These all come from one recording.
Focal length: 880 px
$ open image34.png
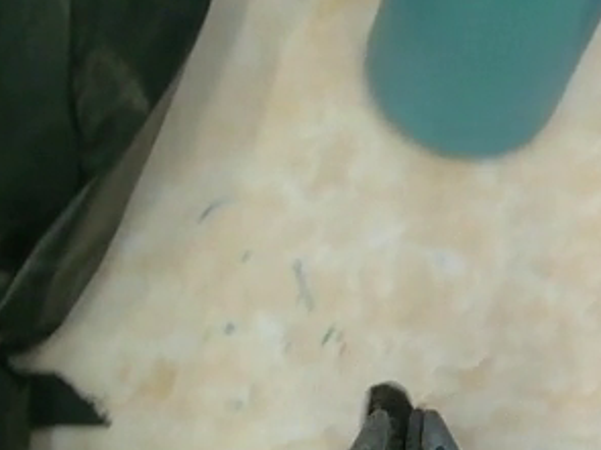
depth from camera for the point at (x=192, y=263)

0.413 meters

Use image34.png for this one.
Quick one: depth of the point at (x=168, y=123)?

0.438 meters

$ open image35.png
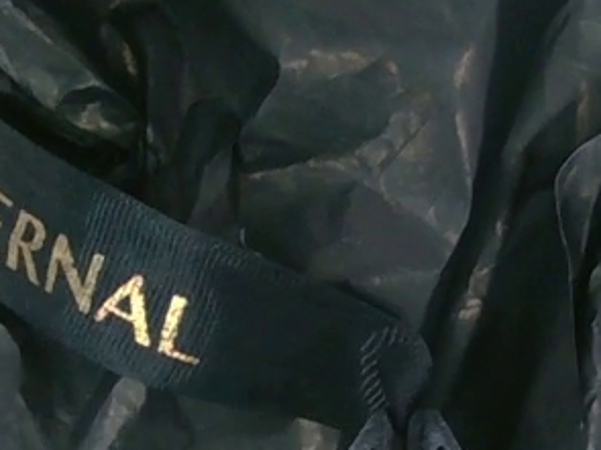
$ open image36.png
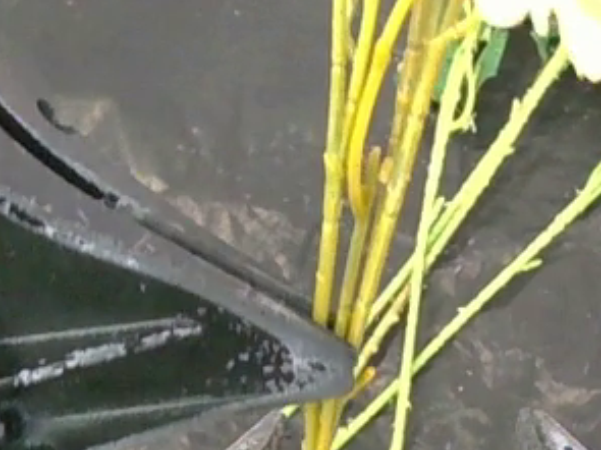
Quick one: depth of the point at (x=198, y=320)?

0.183 meters

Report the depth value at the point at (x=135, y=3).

0.543 meters

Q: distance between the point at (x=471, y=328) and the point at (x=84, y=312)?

0.263 meters

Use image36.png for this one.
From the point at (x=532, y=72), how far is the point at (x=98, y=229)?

0.338 meters

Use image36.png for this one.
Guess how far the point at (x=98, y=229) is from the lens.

0.170 meters

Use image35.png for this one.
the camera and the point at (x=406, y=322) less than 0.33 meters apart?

yes

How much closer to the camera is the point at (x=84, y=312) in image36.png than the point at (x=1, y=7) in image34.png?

0.180 meters

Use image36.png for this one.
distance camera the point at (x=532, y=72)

0.458 meters

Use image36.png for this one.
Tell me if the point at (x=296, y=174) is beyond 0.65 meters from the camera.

no

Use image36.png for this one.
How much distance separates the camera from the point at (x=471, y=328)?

0.410 meters

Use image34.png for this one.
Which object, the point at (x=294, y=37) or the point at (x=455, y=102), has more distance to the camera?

the point at (x=294, y=37)

